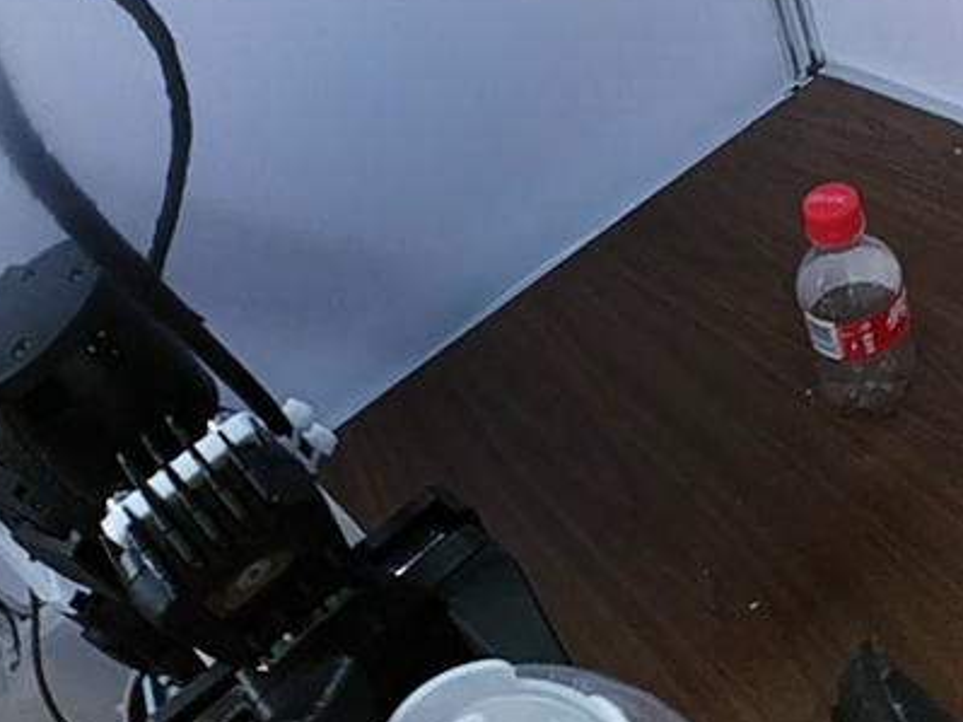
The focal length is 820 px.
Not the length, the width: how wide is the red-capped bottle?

I'd estimate 5.8 cm.

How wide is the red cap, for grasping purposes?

That'd be about 3.0 cm.

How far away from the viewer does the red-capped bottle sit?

Its depth is about 42.5 cm.

